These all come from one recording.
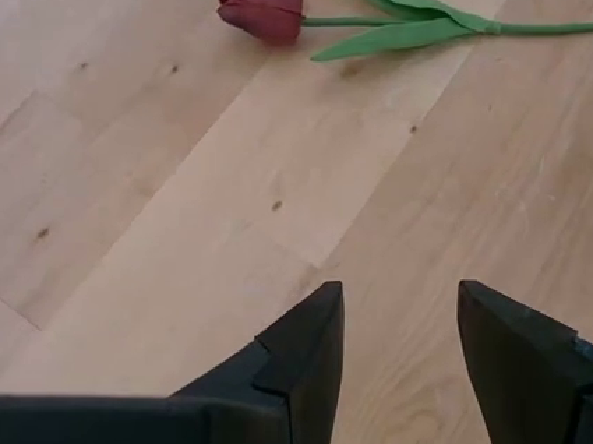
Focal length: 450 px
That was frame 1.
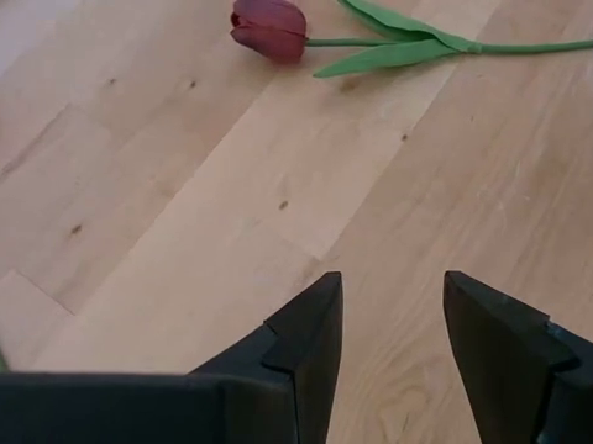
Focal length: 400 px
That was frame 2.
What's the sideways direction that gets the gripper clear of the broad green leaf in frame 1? Left.
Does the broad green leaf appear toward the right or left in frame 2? Right.
